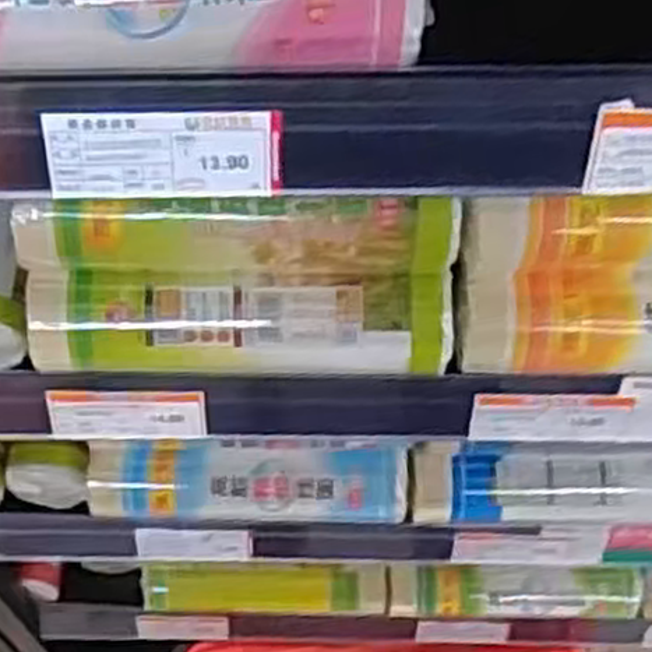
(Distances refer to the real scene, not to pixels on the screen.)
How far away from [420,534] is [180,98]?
515mm

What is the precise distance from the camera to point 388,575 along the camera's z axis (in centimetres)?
104.1

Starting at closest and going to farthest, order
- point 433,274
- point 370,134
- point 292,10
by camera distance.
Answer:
point 292,10, point 370,134, point 433,274

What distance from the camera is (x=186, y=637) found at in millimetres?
1108

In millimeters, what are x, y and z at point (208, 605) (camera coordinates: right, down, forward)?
(-117, 279, 1057)

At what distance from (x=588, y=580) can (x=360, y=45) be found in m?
0.777

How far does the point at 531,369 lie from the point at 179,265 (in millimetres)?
206

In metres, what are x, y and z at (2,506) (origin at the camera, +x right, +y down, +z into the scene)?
(-0.260, 0.144, 0.840)

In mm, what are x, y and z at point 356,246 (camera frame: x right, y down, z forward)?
(16, -42, 578)

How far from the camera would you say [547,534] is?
85.0cm

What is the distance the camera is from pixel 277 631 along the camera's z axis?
111.9cm

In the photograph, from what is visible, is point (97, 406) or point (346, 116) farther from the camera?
point (97, 406)

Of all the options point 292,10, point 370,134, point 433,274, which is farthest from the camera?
point 433,274

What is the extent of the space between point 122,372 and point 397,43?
27.9 centimetres

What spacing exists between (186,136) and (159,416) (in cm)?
25.5

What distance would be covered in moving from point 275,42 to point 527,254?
0.241 metres

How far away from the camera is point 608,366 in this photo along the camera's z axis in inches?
24.27

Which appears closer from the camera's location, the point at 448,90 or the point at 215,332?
the point at 448,90

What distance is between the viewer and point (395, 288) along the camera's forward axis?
0.608 m

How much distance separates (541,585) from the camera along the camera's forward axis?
104.9cm

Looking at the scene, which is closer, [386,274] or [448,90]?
[448,90]

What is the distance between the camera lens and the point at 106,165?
17.23 inches

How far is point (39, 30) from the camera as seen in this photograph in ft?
1.298
